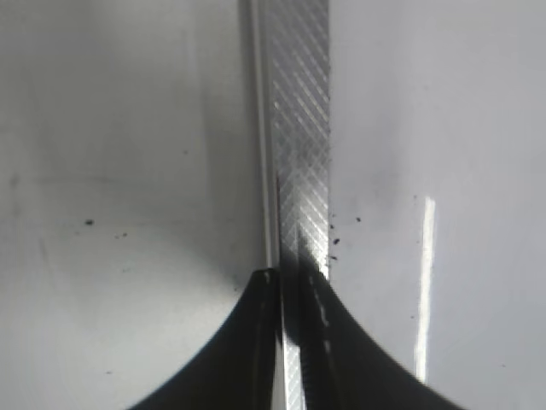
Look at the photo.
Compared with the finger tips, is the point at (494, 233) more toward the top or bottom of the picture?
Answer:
top
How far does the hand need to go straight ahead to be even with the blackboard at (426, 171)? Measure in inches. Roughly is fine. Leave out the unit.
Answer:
1
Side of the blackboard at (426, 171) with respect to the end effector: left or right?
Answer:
right
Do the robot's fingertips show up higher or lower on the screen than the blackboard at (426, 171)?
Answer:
lower
